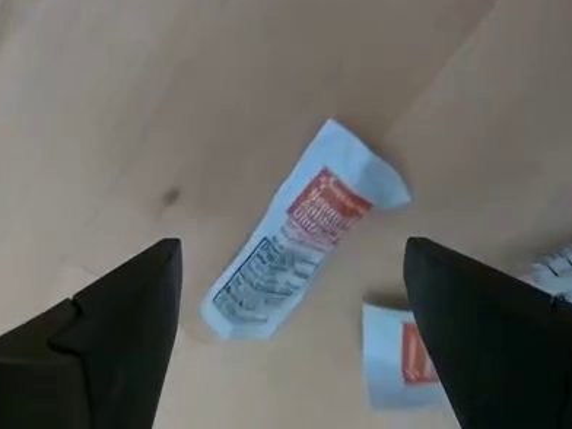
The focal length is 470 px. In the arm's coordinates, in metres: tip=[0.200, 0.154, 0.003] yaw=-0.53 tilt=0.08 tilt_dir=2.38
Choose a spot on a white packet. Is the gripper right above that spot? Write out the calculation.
White packet: pixel (301, 254)
Spot straight below the gripper: (291, 223)
Error right in the image ≈ 0.003 m
Error up in the image ≈ -0.009 m
Image right, in the arm's axes = (cos(yaw), sin(yaw)) = (cos(-0.53), sin(-0.53)) = (0.863, -0.506)
Image up, in the arm's axes = (-sin(yaw), cos(yaw)) = (0.506, 0.863)
Move = error right × image right + error up × image up = 0.003 × (0.863, -0.506) + (-0.009) × (0.506, 0.863) = (-0.002, -0.009) m
New position = tip + move = (0.200, 0.154) + (-0.002, -0.009) = (0.198, 0.145) m
Length of the move = √((-0.002)² + (-0.009)²) = 0.009 m
Lined up (within 0.02 m)? 0.009 < 0.02, so yes
